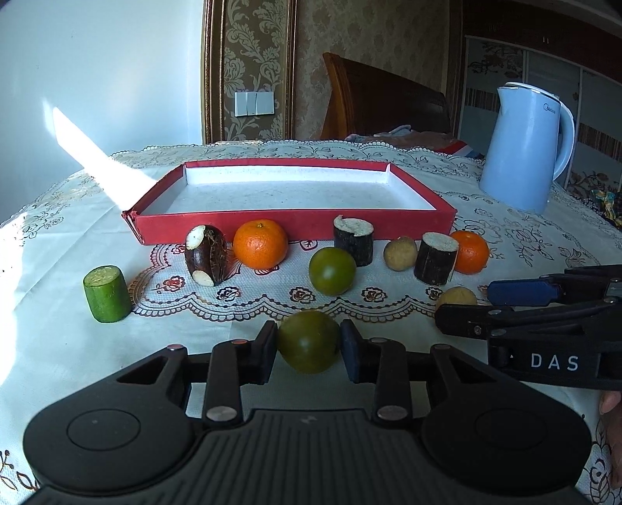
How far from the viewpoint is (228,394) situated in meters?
0.069

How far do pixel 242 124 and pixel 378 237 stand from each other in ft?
2.843

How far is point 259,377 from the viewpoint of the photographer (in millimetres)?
103

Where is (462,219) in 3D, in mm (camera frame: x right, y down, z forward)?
(203, -51, 342)

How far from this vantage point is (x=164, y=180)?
32.0 cm

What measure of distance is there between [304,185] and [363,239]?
7.80 inches

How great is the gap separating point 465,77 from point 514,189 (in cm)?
345.7

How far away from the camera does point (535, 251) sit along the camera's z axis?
285mm

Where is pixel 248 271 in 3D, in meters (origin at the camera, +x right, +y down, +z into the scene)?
(-0.047, 0.010, 0.228)

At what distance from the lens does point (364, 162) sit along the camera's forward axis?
42.0 cm

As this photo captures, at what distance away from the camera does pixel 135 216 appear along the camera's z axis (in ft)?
0.728

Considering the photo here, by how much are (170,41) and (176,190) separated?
2.331 feet

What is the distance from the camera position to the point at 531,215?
1.282ft

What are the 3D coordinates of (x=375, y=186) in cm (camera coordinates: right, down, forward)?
(10.0, -10.7, 41.4)

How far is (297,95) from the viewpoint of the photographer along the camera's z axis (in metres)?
1.119

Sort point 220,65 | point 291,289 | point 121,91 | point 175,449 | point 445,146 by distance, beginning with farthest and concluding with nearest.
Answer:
point 445,146
point 220,65
point 121,91
point 291,289
point 175,449

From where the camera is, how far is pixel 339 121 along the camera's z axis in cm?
122.6

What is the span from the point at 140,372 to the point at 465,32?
13.613 feet

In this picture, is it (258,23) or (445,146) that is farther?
(445,146)

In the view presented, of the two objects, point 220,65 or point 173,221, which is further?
point 220,65

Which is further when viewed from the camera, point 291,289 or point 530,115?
point 530,115

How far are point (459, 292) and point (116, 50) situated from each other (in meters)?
1.001

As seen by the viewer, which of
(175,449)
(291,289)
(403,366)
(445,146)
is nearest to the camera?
(175,449)
